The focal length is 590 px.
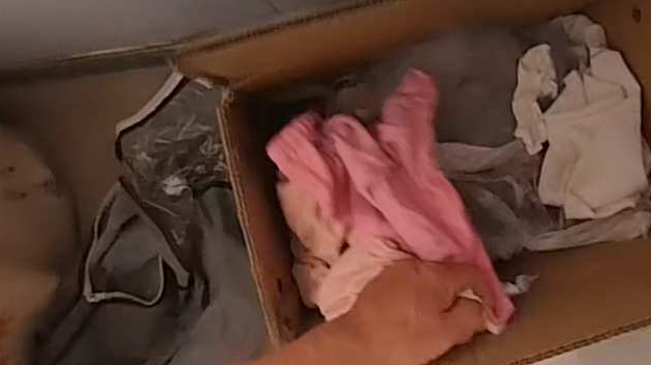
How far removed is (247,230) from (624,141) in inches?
12.78

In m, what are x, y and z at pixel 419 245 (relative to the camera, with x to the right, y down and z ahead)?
(0.071, 0.048, 0.442)

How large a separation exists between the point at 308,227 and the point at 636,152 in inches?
11.18

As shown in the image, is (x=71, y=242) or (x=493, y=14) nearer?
(x=493, y=14)

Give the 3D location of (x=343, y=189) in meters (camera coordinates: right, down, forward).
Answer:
(0.016, 0.006, 0.492)

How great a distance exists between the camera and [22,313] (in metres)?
0.742

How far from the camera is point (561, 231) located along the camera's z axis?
516 millimetres

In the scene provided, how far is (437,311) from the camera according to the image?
36.9 cm

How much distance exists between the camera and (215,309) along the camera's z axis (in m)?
0.733

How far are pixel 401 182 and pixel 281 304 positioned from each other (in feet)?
0.498

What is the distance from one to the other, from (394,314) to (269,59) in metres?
0.234

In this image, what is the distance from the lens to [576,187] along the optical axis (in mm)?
500

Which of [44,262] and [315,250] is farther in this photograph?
[44,262]

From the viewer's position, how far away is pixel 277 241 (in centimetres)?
55.3

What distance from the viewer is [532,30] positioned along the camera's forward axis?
0.567 m

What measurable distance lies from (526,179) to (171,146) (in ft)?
1.406

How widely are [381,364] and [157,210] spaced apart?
413 millimetres

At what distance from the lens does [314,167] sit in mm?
467

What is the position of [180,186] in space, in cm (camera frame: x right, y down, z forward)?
(-17.2, 0.5, 72.0)

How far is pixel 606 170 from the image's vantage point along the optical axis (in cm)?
49.0
